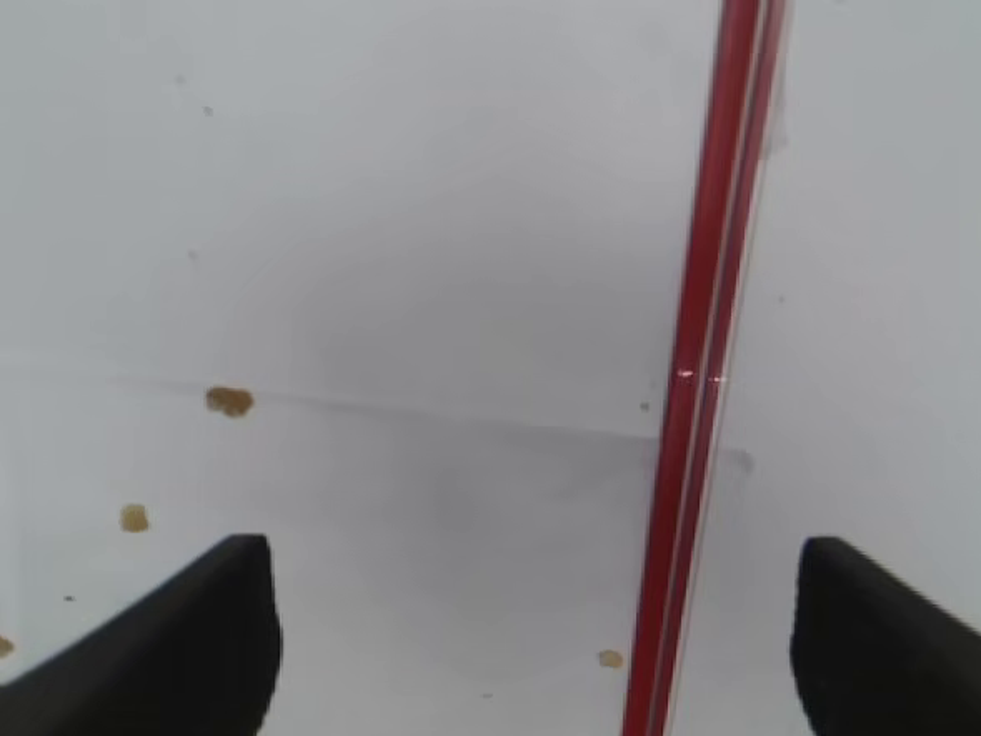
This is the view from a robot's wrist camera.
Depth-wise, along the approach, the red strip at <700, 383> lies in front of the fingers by 2.3 inches.
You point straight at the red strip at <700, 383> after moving 1.4 inches right and 0.4 inches up.
